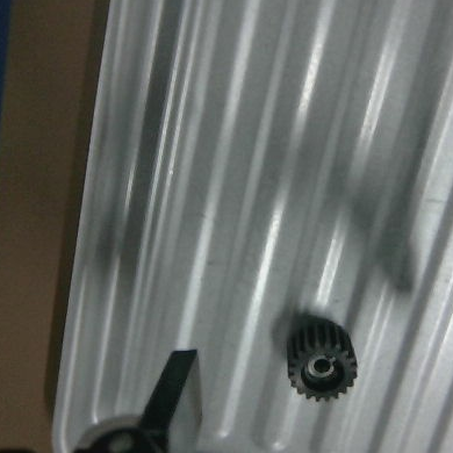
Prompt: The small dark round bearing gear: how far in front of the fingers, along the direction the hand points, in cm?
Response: 0.9 centimetres

